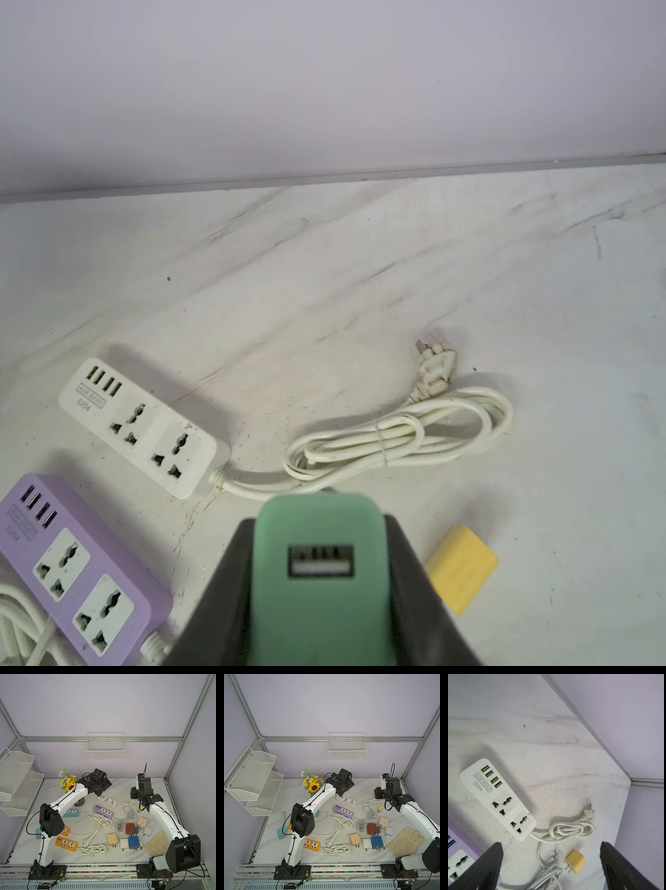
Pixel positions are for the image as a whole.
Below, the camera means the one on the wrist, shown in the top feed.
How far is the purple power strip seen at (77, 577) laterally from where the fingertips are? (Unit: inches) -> left: 6.9 in
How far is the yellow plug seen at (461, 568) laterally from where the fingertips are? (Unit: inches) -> right: 3.6 in
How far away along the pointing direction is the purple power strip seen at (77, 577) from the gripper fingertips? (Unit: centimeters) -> 10.5 cm
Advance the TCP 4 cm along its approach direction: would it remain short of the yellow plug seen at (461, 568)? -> yes
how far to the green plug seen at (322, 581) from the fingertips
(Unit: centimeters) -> 2.3 cm
